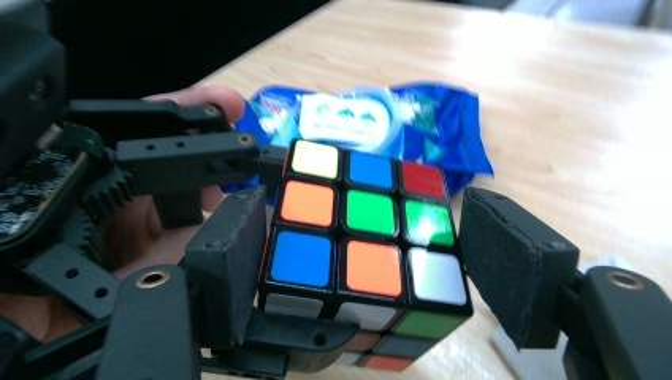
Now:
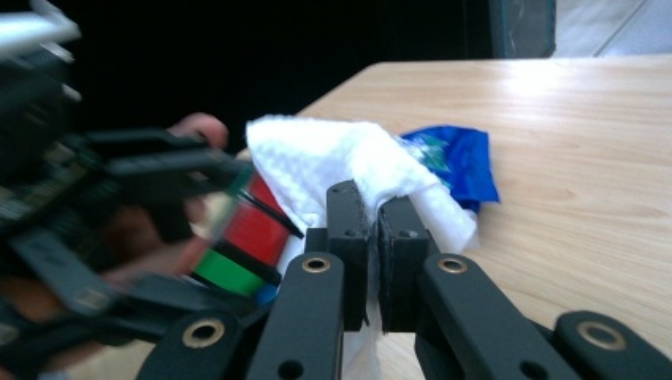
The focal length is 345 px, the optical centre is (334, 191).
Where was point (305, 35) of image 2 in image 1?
out of view
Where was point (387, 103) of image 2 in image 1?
[366, 44]
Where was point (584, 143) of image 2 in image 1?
[563, 115]
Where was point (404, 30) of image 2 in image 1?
out of view
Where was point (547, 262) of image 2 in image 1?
hidden
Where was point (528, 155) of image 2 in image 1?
[511, 122]
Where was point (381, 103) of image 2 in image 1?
[359, 43]
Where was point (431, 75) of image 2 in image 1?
[413, 16]
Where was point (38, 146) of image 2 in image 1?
moved
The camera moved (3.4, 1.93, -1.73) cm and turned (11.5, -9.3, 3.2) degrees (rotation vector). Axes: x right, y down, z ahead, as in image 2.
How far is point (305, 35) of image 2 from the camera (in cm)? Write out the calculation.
Match in image 1: out of view, so can't triangulate
Depth by eye ≈ 113.5 cm
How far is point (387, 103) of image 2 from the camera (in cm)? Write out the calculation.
Match in image 1: (366, 44)
Lens distortion: small
Corrected for the turn = (366, 44) rotated by (-11.5, 9.3, -3.2) degrees = (414, 115)
Shift in x = 414 - 387 = 27 px
Pixels from centre = 414 - 334 = 80 px
Depth = (focal length · move right - pixels from centre · move ahead) / shift = (345 · 3.4 - 80 · (-1.73)) / 27 = (1173 - (-138.4)) / 27 = 1311.4 / 27 = 48.6 cm
